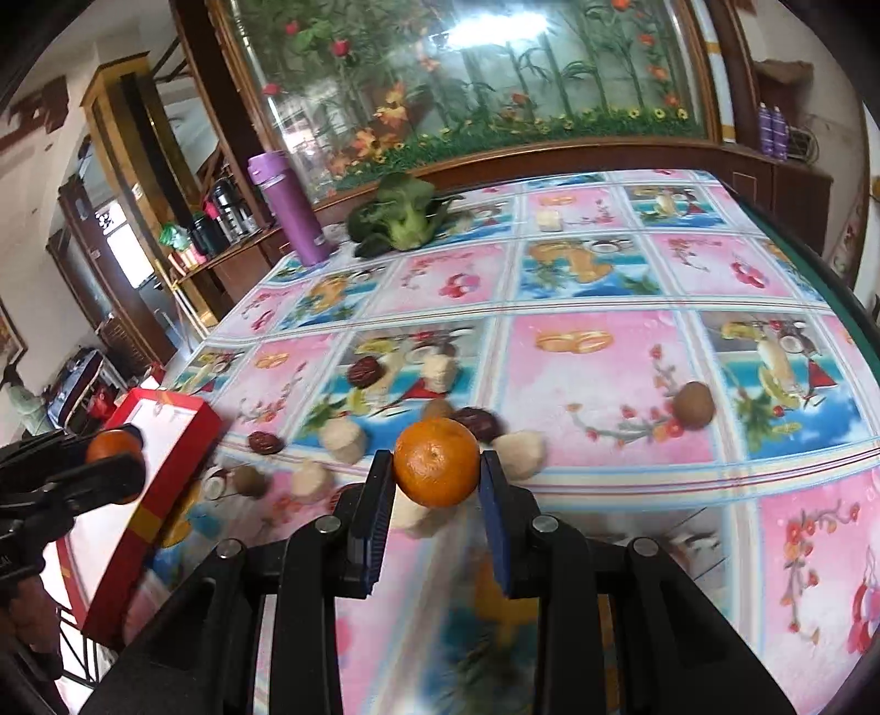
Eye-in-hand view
Q1. If the purple bottle near column 270, row 170 and the orange near column 435, row 452 were packed in a box in reverse order from how the photo shows them, which side would the purple bottle near column 270, row 170 be on, right or left?
A1. right

Q2. If a level laser beam moves upward across the image from its bottom, which of the orange near column 435, row 452 or the purple bottle near column 270, row 170 does it cross first?
A2. the orange

Q3. If the purple bottle near column 270, row 170 and the orange near column 435, row 452 were slid sideways until both sat on one line of sight from the camera, which would block the view of the other, the orange near column 435, row 452 or the purple bottle near column 270, row 170?
A3. the orange

Q4. If the items were listed from top to bottom as they appear in the image, would the purple bottle near column 270, row 170 come after the orange near column 435, row 452?
A4. no

Q5. Using a depth slice that isolates whichever of the orange near column 435, row 452 and the purple bottle near column 270, row 170 is nearer, would the slice contain the purple bottle near column 270, row 170?
A5. no

Q6. If the purple bottle near column 270, row 170 tows the orange near column 435, row 452 behind it, which way is the pair heading in the image, left or right?
A6. left

